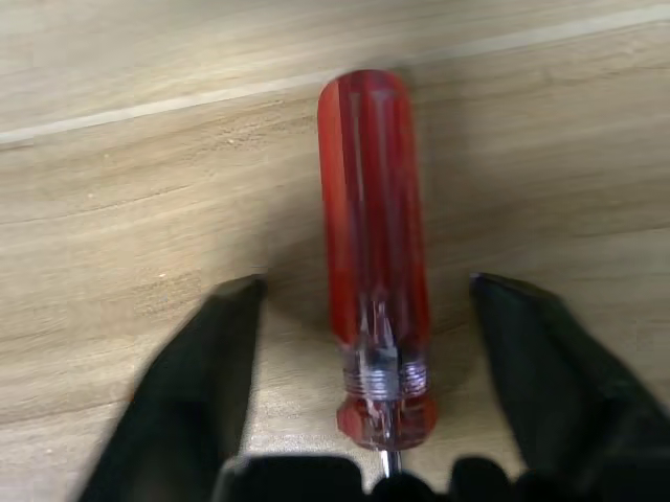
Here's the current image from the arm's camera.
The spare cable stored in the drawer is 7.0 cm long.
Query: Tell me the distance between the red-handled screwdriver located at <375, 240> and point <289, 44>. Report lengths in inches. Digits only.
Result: 2.5
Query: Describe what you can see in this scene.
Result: A tool with a shiny, translucent red handle and a thin metal shaft lies on a light wood-grain surface. Two dark gripper fingers reach in from the bottom of the view, one on each side of it. A pale seam line runs across the surface near the top.
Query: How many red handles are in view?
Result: Just one.
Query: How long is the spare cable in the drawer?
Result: The spare cable is 7.0 cm long.
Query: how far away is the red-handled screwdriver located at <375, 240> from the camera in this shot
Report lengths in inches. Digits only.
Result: 3.6
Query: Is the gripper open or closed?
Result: The gripper is open.
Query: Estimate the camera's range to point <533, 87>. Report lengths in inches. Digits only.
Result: 4.3
